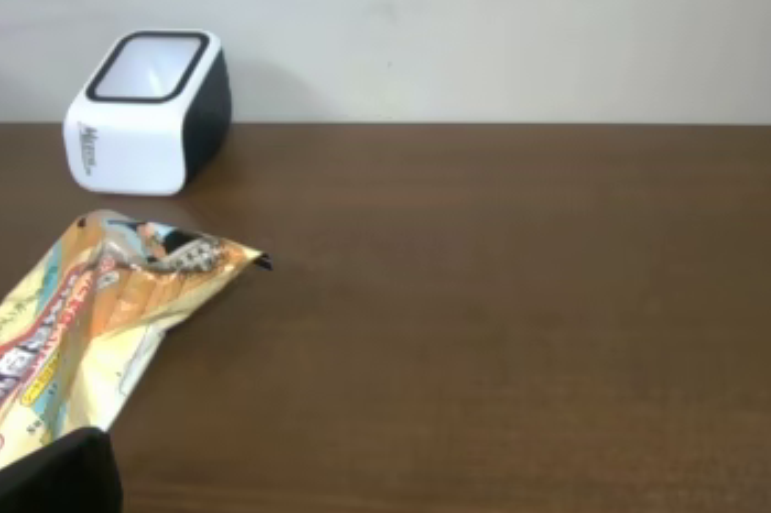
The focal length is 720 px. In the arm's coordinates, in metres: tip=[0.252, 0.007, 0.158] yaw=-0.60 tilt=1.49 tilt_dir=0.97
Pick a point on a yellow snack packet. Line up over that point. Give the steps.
Yellow snack packet: at (29, 366)
Going straight down, the gripper lands: below the image
Gap right in the image ≈ -0.194 m
Gap up in the image ≈ 0.172 m
Image right, in the arm's axes = (cos(yaw), sin(yaw)) = (cos(-0.60), sin(-0.60)) = (0.825, -0.565)
Image up, in the arm's axes = (-sin(yaw), cos(yaw)) = (0.565, 0.825)
Move = gap right · image right + gap up · image up = -0.194 · (0.825, -0.565) + 0.172 · (0.565, 0.825) = (-0.063, 0.252) m
Target = tip + move = (0.252, 0.007) + (-0.063, 0.252) = (0.189, 0.259) m
Distance to move = √((-0.063)² + 0.252²) = 0.260 m
Already lined up (within 0.02 m)? 0.260 ≥ 0.02, so no
